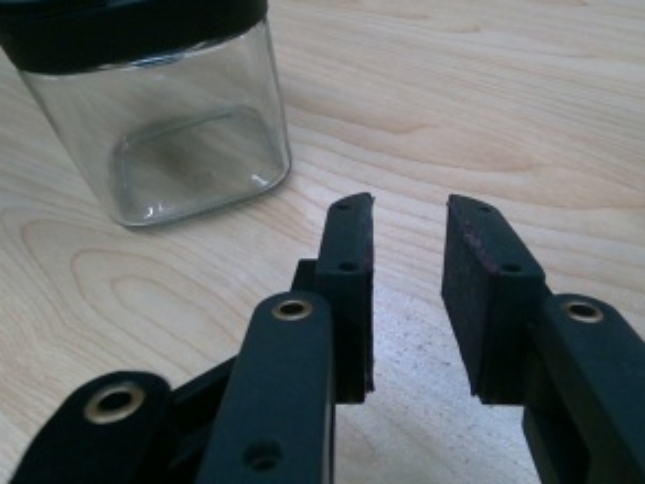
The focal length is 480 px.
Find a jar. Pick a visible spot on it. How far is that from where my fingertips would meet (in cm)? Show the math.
Where the fingertips would meet: at (408, 246), depth: about 11.2 cm
Jar: at (131, 32), depth: about 12.7 cm
Ahead = object depth - fingertip depth = 12.7 - 11.2 = 1.5 cm
Right of the fingertips: about -7.2 cm
Down from the fingertips: about -5.6 cm
Distance = sqrt(ahead^2 + right^2 + down^2) = sqrt(1.5^2 + (-7.2)^2 + (-5.6)^2) = 9.2 cm
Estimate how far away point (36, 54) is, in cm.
12.6
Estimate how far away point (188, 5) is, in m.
0.126
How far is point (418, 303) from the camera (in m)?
0.153
